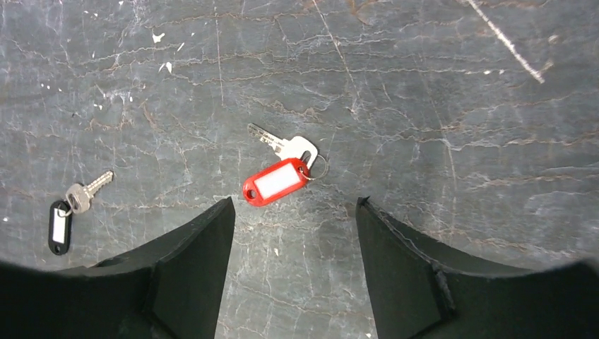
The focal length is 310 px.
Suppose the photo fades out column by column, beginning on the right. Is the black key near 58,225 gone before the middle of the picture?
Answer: no
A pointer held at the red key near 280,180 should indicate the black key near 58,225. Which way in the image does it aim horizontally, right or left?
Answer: left
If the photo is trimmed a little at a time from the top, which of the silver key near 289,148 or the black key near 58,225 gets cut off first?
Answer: the silver key
